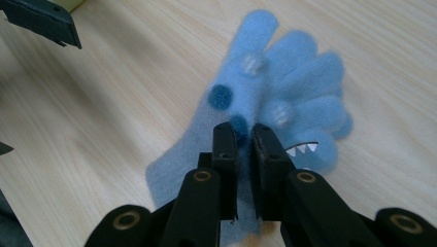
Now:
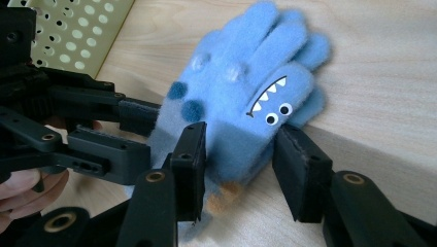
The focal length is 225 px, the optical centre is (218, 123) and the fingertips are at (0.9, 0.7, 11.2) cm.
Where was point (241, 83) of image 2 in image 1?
[284, 131]
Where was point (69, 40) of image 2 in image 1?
out of view
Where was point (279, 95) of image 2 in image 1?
[306, 157]
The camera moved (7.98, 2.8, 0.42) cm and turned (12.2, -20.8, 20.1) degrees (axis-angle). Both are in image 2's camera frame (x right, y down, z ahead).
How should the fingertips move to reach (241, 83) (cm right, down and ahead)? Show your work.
Match in image 1: (284, 131)
Lens distortion: small
With the camera's turn undone = (284, 131) rotated by (-12.2, 20.8, -20.1) degrees = (397, 141)
Shift in x = 397 - 241 = 156 px
Pixels from centre = 397 - 218 = 179 px
Depth = (focal length * move right - pixels from centre * move ahead) / shift = (225 * 7.98 - 179 * 0.42) / 156 = (1795.5 - 75.18) / 156 = 1720.32 / 156 = 11.0 cm
Right of the camera = (x - centre x) * depth / focal length = (241 - 218) * 11.0 / 225 = 1.1 cm
Down from the camera = (y - centre y) * depth / focal length = (83 - 123) * 11.0 / 225 = -2.0 cm
Offset = (right, down, depth) - fingertips = (1.1, -2.0, 11.0) - (0.9, 0.7, 11.2) = (0.2, -2.7, -0.2) cm
Would closing now pinch that exact spot? no
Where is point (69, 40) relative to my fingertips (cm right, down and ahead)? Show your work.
Match in image 1: out of view, so can't triangulate
Depth ≈ 24.0 cm
Right of the camera ≈ -16.0 cm
Down from the camera ≈ -9.0 cm
Offset = (right, down, depth) - fingertips = (-16.0, -9.0, 24.0) - (0.9, 0.7, 11.2) = (-16.9, -9.7, 12.8) cm
Would closing now pinch that exact spot? no
